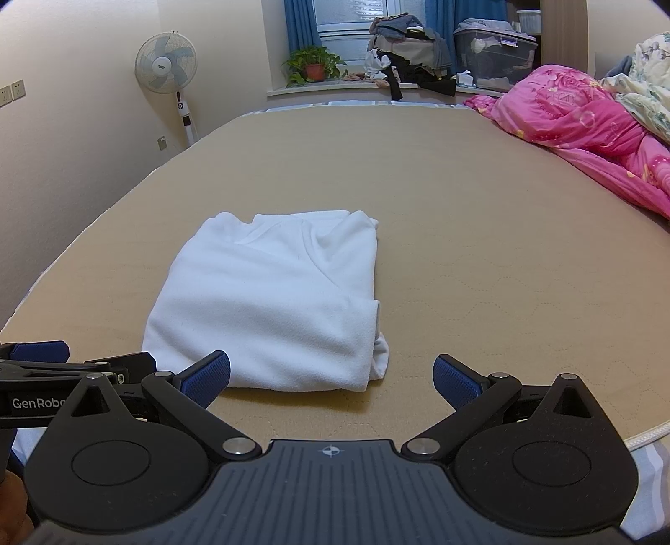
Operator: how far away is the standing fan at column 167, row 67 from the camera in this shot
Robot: Around 1463 millimetres
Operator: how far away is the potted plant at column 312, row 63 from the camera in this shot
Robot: Around 2000 millimetres
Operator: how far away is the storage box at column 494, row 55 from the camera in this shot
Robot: Around 1517 millimetres
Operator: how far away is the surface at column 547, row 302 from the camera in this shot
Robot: Around 334 millimetres
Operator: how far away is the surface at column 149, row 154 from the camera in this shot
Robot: Around 1821 millimetres
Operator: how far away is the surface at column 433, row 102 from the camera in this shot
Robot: Around 1778 millimetres
